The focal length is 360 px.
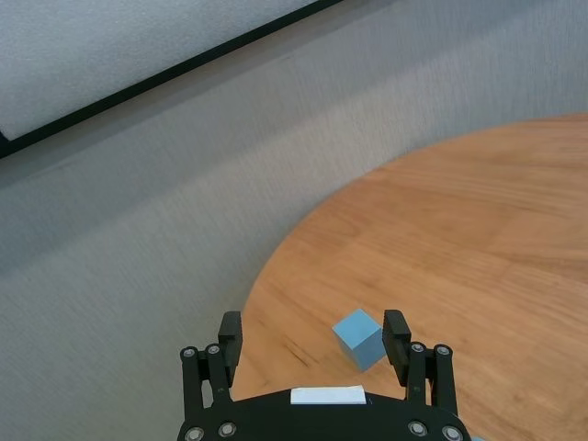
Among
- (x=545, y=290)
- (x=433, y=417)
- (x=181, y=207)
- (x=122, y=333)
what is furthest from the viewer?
(x=122, y=333)

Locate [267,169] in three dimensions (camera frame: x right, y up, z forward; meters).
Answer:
(-0.031, 0.077, 0.511)

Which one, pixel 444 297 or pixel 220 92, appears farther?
pixel 220 92

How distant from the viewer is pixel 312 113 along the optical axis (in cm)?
50.2

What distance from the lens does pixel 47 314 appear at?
0.478 meters

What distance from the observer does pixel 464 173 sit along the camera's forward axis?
1.530 ft

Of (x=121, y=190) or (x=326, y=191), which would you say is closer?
(x=121, y=190)

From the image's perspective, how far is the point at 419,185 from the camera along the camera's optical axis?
1.592 feet

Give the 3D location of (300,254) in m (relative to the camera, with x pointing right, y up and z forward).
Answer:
(0.014, -0.038, 0.459)

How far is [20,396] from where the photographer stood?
20.01 inches

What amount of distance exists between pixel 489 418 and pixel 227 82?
425mm

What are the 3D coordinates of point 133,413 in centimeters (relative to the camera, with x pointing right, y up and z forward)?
(-25.7, -31.2, 58.7)

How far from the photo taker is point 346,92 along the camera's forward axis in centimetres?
50.8

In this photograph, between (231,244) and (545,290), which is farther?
(231,244)

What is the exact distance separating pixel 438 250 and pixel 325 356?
0.161 meters

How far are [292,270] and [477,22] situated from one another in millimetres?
467

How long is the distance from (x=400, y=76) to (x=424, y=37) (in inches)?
2.51

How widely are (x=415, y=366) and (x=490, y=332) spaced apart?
182 millimetres

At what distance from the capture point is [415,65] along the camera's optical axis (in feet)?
1.739

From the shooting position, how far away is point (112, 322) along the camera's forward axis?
0.515 metres

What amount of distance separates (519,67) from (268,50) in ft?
1.442

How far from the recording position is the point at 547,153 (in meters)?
0.433

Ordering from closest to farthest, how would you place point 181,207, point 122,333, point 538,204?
1. point 538,204
2. point 181,207
3. point 122,333
